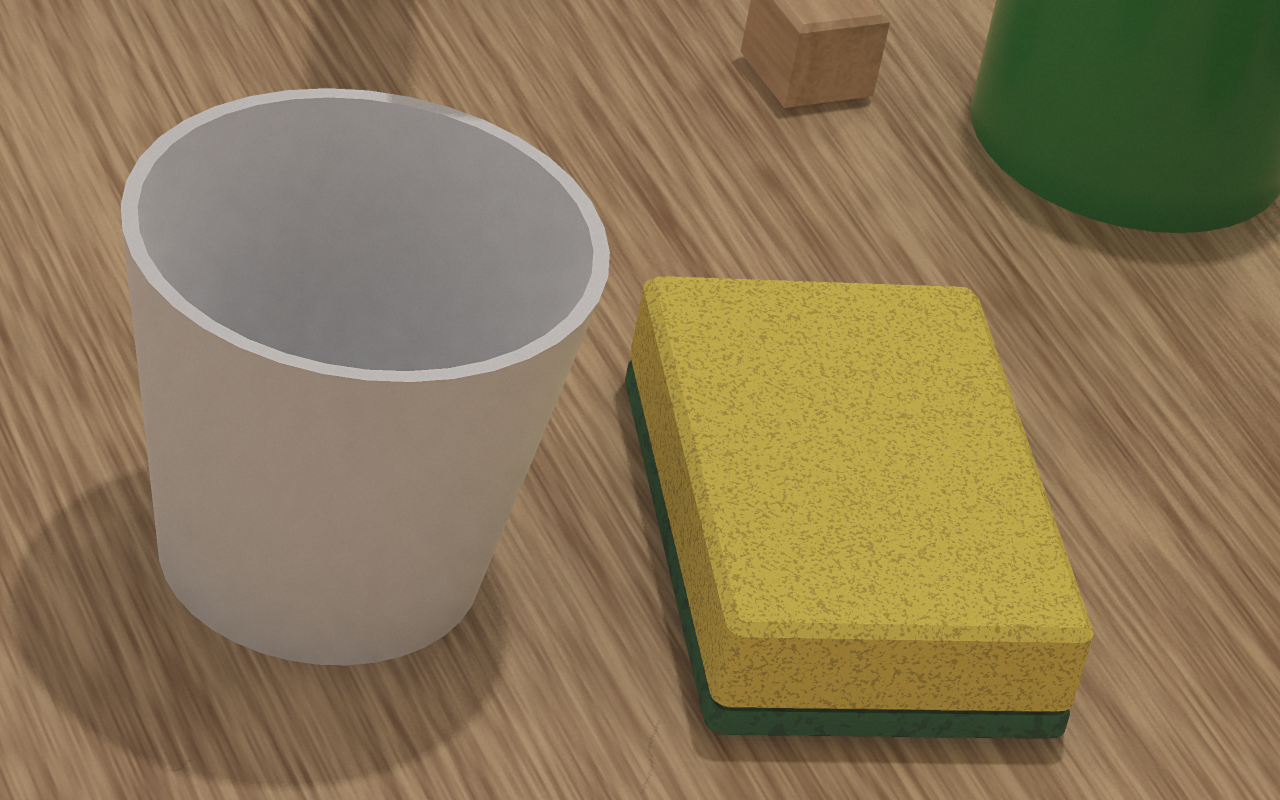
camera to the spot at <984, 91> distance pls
About 37.5 inches
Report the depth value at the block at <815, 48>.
About 37.2 inches
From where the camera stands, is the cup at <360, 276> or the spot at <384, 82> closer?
The cup at <360, 276>
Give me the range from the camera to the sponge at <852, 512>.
About 31.5 inches
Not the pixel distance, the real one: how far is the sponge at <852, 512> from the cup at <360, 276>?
About 4.1 inches
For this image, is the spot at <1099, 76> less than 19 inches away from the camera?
Nope
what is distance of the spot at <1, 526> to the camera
About 31.5 inches
